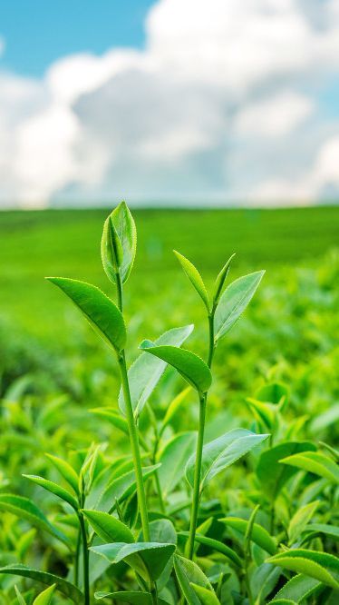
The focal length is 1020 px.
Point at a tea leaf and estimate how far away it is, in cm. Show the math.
Pixel: (150, 370)
Endpoints: (122, 411), (185, 325)
Size in pixels = sqrt((185 - 122)**2 + (411 - 325)**2) = 107 px
Physical size ~ 5.6 cm
Depth = focal length * physical size / size in pixels = 1020 * 5.6 / 107 = 53.4 cm
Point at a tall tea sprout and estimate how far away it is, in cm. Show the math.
Pixel: (217, 330)
Endpoints: (190, 556), (231, 256)
Size in pixels = sqrt((231 - 190)**2 + (556 - 256)**2) = 303 px
Physical size ~ 15.3 cm
Depth = focal length * physical size / size in pixels = 1020 * 15.3 / 303 = 51.5 cm
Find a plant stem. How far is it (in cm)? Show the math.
Pixel: (133, 428)
Endpoints: (117, 272), (146, 540)
Size in pixels = sqrt((146 - 117)**2 + (540 - 272)**2) = 270 px
Physical size ~ 12.7 cm
Depth = focal length * physical size / size in pixels = 1020 * 12.7 / 270 = 48.0 cm
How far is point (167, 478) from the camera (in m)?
0.634
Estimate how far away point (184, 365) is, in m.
0.478
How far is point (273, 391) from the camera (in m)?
0.661
